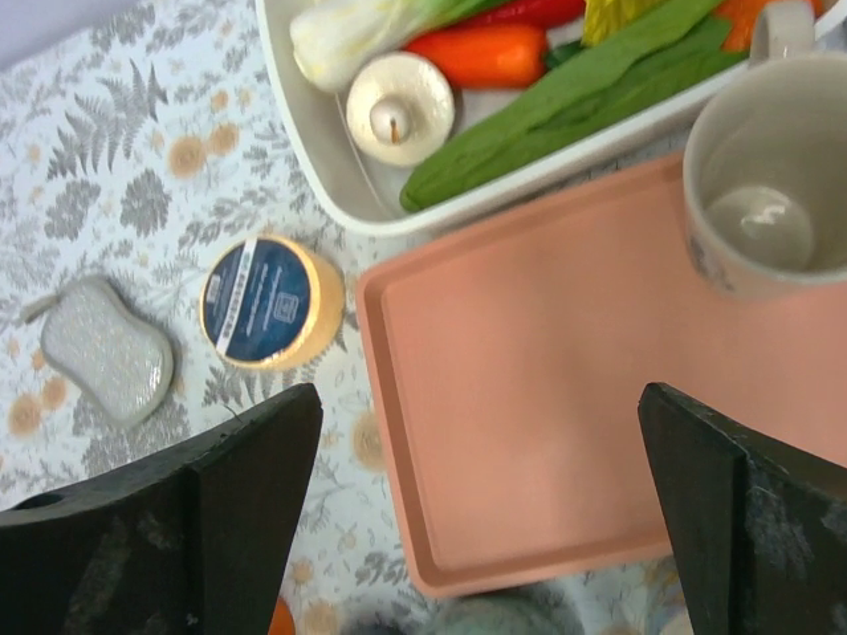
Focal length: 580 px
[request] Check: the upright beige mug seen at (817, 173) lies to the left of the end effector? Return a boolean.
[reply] false
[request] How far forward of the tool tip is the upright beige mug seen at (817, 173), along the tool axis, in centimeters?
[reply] roughly 17.1 centimeters
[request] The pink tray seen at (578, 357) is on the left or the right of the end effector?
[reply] right
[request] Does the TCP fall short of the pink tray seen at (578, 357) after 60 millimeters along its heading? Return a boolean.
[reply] true
